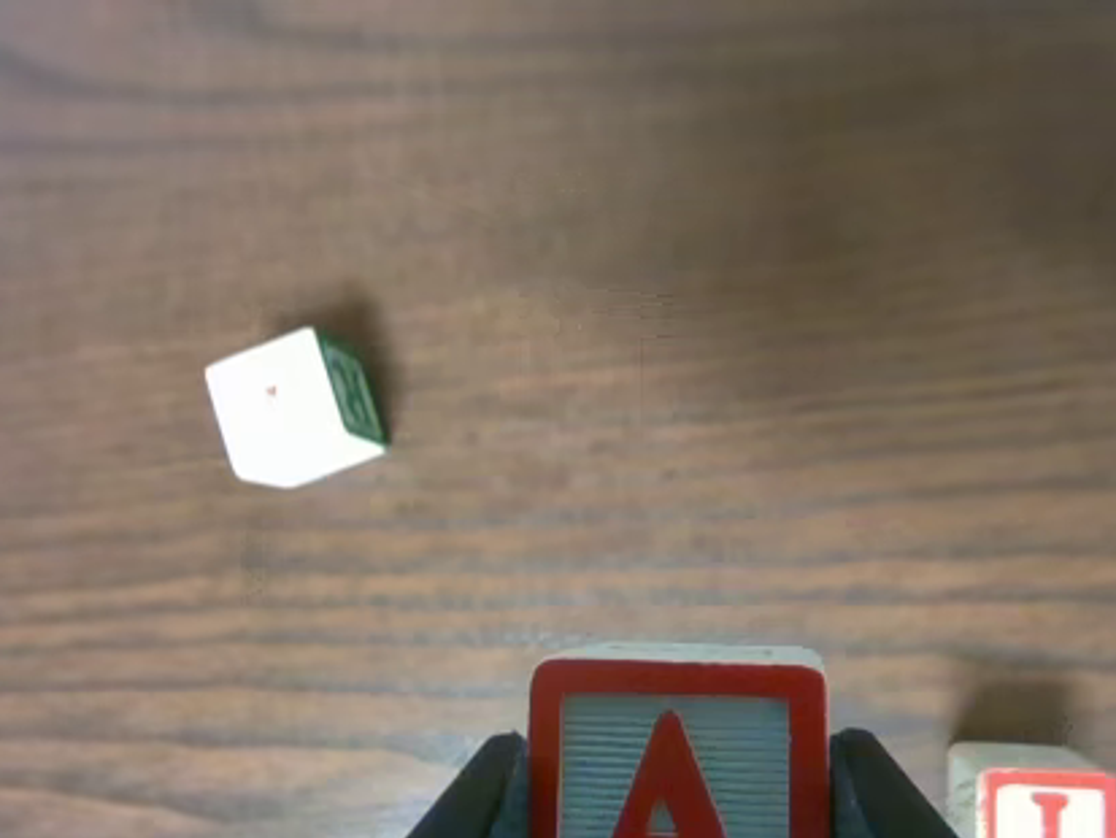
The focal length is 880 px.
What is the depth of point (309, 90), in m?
0.261
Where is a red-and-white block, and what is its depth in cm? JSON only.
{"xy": [1030, 796], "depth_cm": 19.6}
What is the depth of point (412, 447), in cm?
24.7
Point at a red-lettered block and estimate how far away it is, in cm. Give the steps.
Location: (676, 728)
Edge pixels: (530, 809), (828, 809)
Size in the image = 828 − 530 = 298 px
Real size ≈ 2.7 cm
Distance from the camera = focal length × real size ÷ size in the image = 880 × 2.7 ÷ 298 = 8.0 cm
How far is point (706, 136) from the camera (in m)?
0.250
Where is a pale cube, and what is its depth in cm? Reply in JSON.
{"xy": [298, 414], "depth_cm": 22.2}
